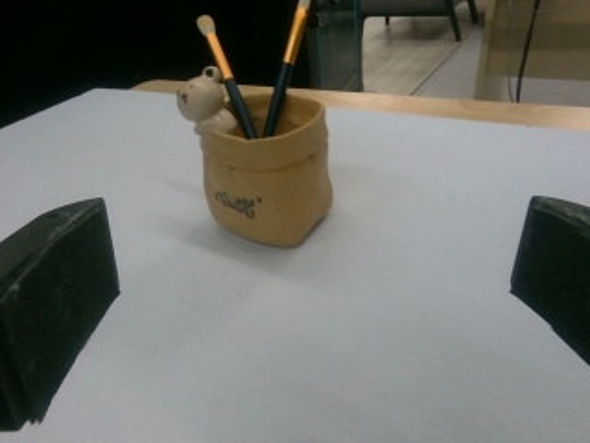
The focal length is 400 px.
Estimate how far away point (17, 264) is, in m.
0.062
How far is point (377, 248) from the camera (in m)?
0.246
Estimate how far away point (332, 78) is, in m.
1.809
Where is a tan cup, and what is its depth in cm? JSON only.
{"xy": [268, 187], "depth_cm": 22.9}
